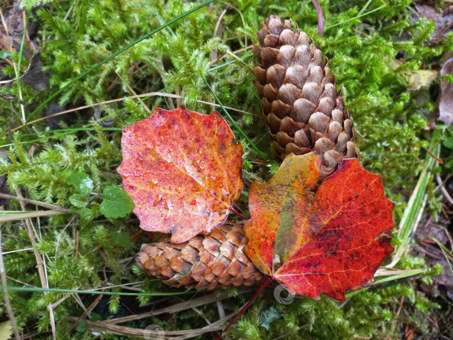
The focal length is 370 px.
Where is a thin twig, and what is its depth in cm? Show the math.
Position in the image: (119, 100)
Opposite edges: (6, 132), (251, 113)
Size in pixels = sqrt((251 - 6)^2 + (132 - 113)^2) = 246 px
Actual size: about 12.2 cm
Distance = focal length * actual size / size in pixels = 370 * 12.2 / 246 = 18.3 cm
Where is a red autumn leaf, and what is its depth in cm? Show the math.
Position in the image: (319, 226)
Opposite edges: (249, 220), (390, 234)
Size in pixels = sqrt((390 - 249)^2 + (234 - 220)^2) = 142 px
Actual size: about 5.9 cm
Distance = focal length * actual size / size in pixels = 370 * 5.9 / 142 = 15.4 cm
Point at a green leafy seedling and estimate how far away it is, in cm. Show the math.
Position in the image: (116, 203)
Opposite edges: (103, 193), (129, 212)
Size in pixels = sqrt((129 - 103)^2 + (212 - 193)^2) = 32 px
Actual size: about 1.5 cm
Distance = focal length * actual size / size in pixels = 370 * 1.5 / 32 = 17.3 cm
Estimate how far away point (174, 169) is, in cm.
16.1
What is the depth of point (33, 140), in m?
0.19
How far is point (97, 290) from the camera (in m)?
0.18
